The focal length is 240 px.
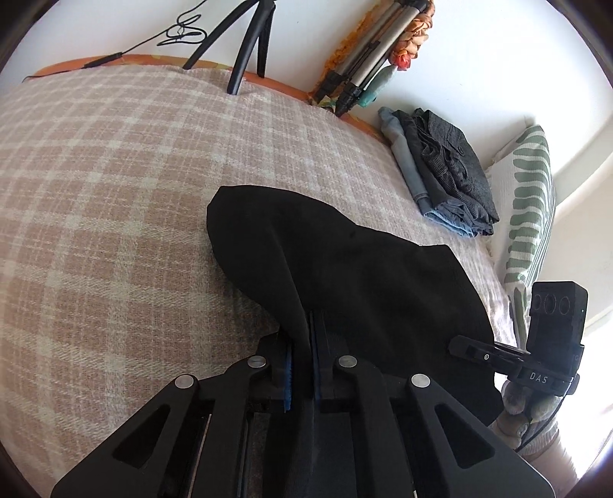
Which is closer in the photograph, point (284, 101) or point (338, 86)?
point (284, 101)

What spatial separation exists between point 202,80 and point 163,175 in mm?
194

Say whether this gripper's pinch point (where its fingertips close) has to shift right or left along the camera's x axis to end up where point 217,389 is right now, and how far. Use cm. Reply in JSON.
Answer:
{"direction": "left", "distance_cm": 2.7}

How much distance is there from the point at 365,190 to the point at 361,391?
0.246 meters

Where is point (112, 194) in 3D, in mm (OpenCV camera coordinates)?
(-128, -40, 117)

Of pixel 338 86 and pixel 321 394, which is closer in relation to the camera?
pixel 321 394

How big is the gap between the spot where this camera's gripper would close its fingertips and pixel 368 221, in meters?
0.145

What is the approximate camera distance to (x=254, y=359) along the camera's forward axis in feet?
0.256

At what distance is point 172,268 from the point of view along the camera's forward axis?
0.120 metres

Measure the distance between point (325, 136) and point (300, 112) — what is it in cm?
5.5

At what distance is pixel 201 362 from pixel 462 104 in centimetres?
67.8

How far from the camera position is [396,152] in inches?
15.26

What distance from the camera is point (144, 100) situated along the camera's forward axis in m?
0.168

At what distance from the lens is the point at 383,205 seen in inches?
10.80

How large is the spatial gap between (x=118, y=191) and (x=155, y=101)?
0.442 feet

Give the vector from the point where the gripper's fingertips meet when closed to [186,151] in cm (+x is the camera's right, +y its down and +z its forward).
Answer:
(-9.5, -11.9, 3.4)

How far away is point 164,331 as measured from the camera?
0.336 ft

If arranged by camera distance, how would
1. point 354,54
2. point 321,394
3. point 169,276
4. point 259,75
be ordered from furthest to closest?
point 259,75
point 354,54
point 169,276
point 321,394

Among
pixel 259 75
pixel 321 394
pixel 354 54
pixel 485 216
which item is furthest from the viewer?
pixel 485 216

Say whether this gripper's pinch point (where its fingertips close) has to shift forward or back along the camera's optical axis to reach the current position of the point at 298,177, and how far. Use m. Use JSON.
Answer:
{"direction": "forward", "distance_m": 0.086}

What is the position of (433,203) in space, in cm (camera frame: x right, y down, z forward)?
(19.9, -7.6, 31.3)

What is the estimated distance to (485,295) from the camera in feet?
1.123

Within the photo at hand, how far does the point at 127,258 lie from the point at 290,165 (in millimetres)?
169

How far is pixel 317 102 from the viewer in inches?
13.69

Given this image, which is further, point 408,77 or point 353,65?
point 408,77

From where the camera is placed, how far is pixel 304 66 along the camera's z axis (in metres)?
0.328

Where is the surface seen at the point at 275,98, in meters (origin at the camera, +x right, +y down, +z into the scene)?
(-0.039, -0.226, 0.289)
